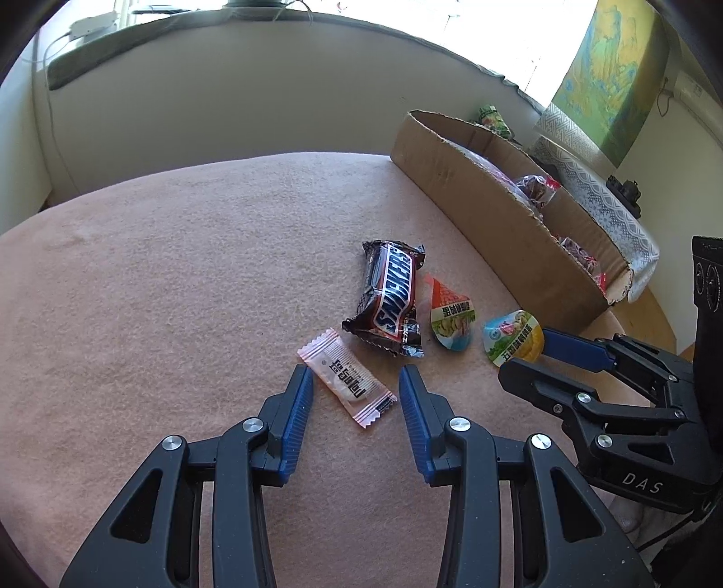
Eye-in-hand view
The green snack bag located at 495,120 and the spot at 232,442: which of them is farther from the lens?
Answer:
The green snack bag located at 495,120
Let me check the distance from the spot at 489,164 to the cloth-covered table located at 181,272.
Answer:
30.1 cm
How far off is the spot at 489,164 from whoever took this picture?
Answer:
25.1 cm
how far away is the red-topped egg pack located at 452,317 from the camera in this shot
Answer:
14.2 cm
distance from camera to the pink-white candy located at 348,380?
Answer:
12.7 cm
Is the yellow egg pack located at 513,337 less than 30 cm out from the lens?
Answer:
Yes
